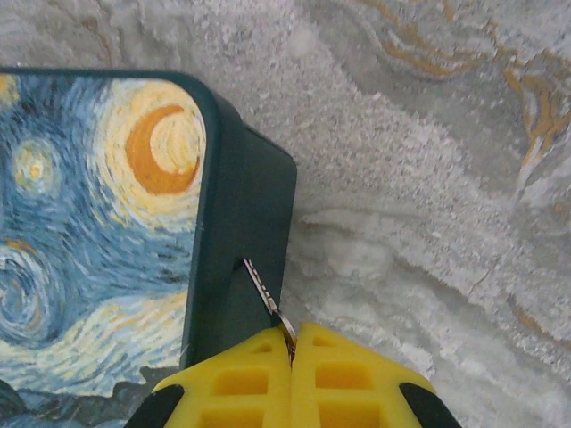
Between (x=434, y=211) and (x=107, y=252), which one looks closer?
(x=107, y=252)

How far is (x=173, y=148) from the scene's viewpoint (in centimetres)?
7.5

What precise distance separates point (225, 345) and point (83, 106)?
69mm

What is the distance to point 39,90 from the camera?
0.280ft

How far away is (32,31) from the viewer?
186mm

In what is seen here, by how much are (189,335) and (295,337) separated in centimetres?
2.5

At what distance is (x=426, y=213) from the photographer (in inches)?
5.17

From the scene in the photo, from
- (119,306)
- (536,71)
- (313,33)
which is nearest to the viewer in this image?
(119,306)

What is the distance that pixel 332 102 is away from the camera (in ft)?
0.46

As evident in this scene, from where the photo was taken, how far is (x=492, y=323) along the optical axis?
125 mm

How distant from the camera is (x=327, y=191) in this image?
14.2 centimetres

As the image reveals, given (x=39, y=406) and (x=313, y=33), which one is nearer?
(x=39, y=406)

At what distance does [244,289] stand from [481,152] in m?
0.10

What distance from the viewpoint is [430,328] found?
0.13 metres

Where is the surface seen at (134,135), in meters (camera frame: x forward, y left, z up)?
(0.078, 0.034, 0.018)

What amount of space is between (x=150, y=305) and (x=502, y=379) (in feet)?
0.41

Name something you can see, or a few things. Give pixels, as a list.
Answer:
- key [263,289]

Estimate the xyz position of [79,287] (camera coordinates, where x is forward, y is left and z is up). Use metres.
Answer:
(0.083, 0.049, -0.018)
